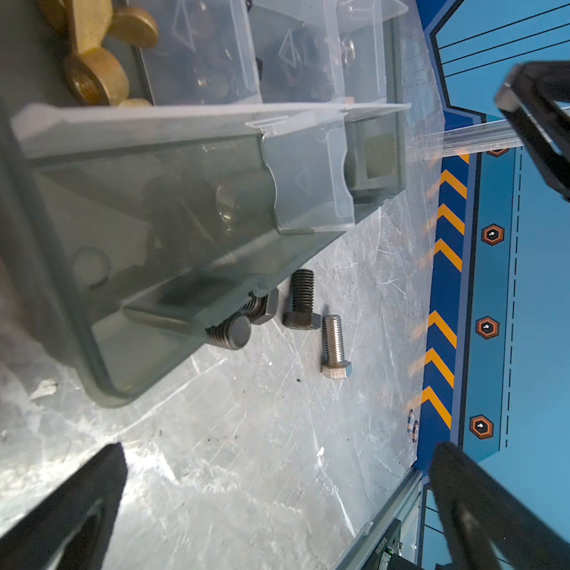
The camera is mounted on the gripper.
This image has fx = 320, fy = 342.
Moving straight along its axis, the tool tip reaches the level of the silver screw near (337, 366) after six inches.
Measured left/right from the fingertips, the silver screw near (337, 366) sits two inches to the right.
